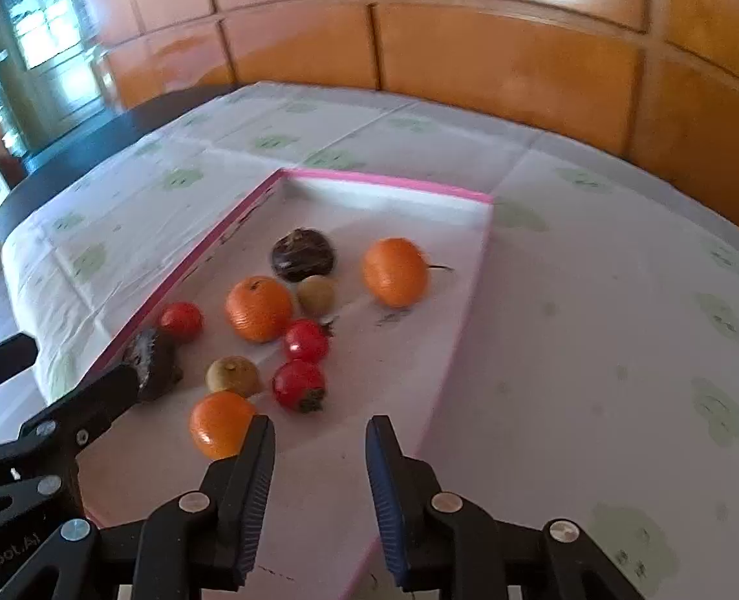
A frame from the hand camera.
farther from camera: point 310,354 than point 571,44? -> no
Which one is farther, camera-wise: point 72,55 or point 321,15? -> point 72,55
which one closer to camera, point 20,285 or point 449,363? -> point 449,363
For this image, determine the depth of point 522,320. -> about 240 mm
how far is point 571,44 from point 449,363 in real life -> about 422 mm
